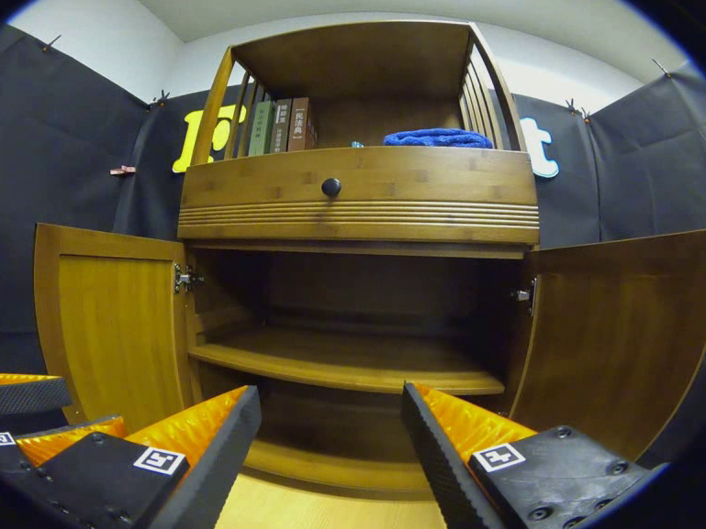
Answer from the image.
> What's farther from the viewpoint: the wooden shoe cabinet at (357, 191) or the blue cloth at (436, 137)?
blue cloth
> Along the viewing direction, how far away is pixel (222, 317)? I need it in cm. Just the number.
60.3
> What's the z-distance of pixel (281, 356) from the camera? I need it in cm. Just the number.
51.7
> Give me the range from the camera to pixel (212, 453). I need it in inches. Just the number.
3.0
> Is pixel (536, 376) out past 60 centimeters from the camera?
no
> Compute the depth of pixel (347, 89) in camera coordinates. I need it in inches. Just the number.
28.9
